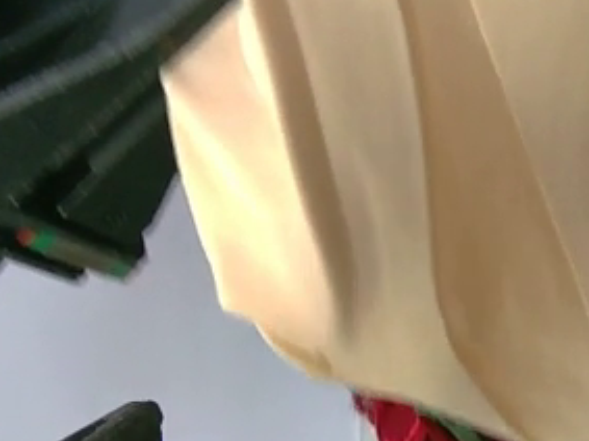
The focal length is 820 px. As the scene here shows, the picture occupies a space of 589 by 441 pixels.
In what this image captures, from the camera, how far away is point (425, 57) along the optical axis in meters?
0.101

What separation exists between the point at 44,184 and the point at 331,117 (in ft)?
0.373

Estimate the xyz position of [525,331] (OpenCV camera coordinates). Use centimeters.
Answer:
(2.9, 1.4, 10.0)

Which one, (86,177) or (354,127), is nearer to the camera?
(354,127)

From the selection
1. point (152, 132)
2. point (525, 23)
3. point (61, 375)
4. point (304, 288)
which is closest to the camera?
point (525, 23)

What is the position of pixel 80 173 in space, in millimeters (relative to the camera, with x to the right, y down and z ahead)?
(-49, -10, 200)

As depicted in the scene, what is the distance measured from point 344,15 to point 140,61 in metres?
0.080

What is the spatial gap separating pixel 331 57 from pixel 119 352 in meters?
0.628

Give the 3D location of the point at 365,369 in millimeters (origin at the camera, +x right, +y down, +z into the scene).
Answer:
(10, 22, 119)

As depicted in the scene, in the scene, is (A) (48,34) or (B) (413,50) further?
(A) (48,34)

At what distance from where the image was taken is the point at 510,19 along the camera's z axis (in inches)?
3.58

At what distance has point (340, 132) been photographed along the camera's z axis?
0.360ft

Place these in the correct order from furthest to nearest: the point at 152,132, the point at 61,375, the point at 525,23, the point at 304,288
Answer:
the point at 61,375, the point at 152,132, the point at 304,288, the point at 525,23

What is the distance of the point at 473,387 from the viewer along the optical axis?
0.343ft

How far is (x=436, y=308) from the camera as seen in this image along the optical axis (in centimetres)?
10.4

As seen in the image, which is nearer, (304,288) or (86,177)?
(304,288)

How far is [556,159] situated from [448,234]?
0.018 meters

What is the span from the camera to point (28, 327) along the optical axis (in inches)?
26.48

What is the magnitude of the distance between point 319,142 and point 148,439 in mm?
67

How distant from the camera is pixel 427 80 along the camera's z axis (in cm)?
10.1

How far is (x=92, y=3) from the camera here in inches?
7.69

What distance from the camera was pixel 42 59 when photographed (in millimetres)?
198
